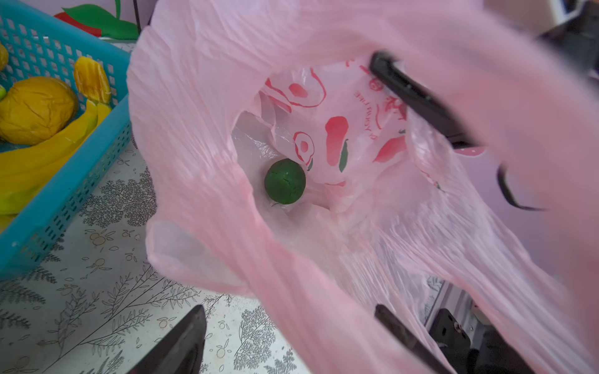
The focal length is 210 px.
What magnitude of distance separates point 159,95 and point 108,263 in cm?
22.3

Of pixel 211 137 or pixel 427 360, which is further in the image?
pixel 211 137

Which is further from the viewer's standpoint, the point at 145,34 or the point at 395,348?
the point at 145,34

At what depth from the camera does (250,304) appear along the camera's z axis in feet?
0.914

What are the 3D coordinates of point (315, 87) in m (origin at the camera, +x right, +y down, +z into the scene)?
(0.020, -0.084, 0.175)

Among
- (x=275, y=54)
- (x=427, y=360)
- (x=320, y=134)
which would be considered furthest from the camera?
(x=320, y=134)

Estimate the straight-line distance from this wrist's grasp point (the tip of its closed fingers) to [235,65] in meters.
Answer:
0.120

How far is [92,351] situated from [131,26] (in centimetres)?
50.2

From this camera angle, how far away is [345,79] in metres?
0.160

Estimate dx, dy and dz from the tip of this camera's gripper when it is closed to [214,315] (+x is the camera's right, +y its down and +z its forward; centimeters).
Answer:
(-9.4, 8.7, 16.3)

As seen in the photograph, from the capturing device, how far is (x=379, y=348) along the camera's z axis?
66mm

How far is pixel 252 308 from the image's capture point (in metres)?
0.277

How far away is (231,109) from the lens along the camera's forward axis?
11.5cm

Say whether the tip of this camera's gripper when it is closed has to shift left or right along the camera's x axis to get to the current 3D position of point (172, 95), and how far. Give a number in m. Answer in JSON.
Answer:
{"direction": "left", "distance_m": 0.064}

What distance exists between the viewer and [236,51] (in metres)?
0.109

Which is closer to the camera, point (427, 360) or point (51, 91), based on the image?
point (427, 360)

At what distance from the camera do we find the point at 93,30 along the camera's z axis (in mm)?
378

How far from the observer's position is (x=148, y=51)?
11.3 cm

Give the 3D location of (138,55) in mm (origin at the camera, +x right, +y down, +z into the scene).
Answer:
(-83, -72, 114)

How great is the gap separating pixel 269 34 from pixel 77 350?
1.008ft

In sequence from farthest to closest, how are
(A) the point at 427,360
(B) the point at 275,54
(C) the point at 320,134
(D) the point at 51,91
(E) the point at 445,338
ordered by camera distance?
(E) the point at 445,338 → (D) the point at 51,91 → (C) the point at 320,134 → (B) the point at 275,54 → (A) the point at 427,360

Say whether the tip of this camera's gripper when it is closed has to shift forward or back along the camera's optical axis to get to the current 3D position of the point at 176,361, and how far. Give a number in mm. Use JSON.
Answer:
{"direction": "back", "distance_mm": 25}

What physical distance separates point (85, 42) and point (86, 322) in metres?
0.284

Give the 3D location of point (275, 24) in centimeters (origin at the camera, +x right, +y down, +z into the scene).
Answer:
(-0.8, -7.9, 10.4)

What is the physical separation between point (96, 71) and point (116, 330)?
0.874 feet

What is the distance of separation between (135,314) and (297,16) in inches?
11.67

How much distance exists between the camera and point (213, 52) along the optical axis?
10.9 centimetres
